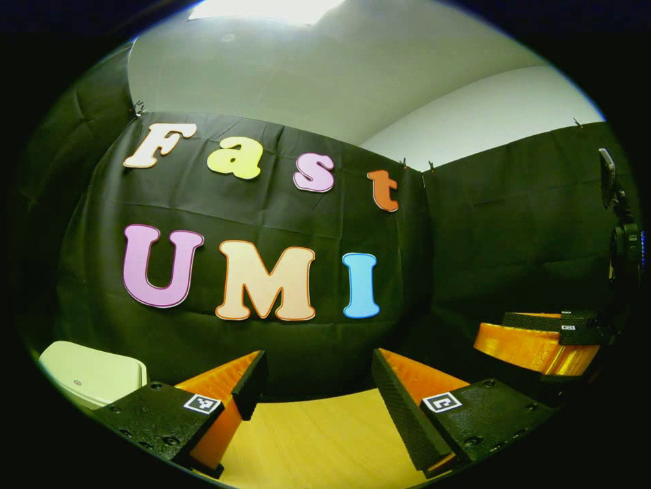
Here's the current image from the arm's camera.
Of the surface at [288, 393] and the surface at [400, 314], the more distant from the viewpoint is the surface at [400, 314].
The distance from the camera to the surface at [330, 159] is 913 millimetres.
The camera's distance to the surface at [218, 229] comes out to 649 millimetres.
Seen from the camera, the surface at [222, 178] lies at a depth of 700 millimetres.
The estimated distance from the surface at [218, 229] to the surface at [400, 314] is 772 millimetres.
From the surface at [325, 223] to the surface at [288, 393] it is 761 millimetres.
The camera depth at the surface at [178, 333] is 513 millimetres.
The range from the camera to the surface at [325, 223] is 810 millimetres.
